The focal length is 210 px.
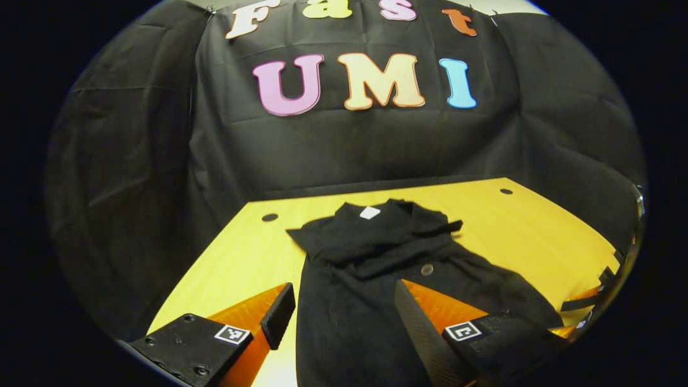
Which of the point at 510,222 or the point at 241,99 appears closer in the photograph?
the point at 510,222

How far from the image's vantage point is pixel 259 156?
0.807 m

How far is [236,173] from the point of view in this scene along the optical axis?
2.728ft

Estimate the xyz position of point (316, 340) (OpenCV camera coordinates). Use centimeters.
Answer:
(-3.3, 20.6, 18.3)

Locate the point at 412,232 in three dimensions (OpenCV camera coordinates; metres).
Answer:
(0.120, 0.079, 0.334)

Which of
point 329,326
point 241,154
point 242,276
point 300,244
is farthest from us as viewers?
point 241,154

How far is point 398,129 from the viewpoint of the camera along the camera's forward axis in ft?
2.595

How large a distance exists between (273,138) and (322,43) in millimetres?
534

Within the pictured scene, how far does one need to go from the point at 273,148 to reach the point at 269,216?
1.280 ft

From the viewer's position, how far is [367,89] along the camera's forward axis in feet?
2.381

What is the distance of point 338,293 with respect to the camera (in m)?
0.266

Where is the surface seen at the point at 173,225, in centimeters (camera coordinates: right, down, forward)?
(-63.2, 13.5, 53.9)

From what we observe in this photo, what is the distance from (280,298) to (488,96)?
3.795ft

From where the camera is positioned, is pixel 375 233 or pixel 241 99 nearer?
pixel 375 233

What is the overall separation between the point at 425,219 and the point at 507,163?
0.914 m

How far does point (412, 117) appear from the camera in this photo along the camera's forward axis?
771 millimetres

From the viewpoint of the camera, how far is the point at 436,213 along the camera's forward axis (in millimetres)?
373

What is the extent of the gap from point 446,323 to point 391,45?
0.995 m

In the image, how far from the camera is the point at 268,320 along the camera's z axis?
2.96 inches

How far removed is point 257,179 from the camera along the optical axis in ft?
2.766

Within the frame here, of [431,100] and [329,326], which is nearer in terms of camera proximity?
[329,326]

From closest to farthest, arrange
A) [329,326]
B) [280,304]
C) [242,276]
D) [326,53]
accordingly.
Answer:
[280,304]
[329,326]
[242,276]
[326,53]

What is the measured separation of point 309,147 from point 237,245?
546 millimetres
